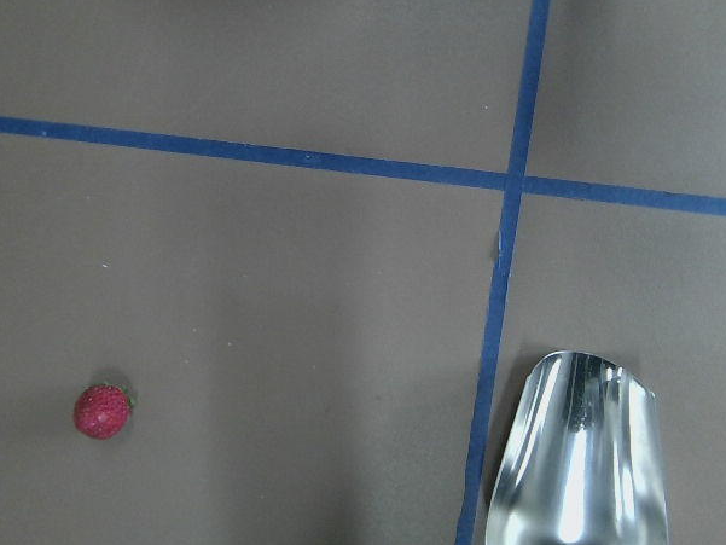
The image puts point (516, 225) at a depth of 32.7 cm.
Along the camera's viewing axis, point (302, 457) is 34.7 cm out.
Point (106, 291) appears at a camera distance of 34.7 cm.
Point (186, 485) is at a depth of 35.4 cm.
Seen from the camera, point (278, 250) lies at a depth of 33.8 cm.
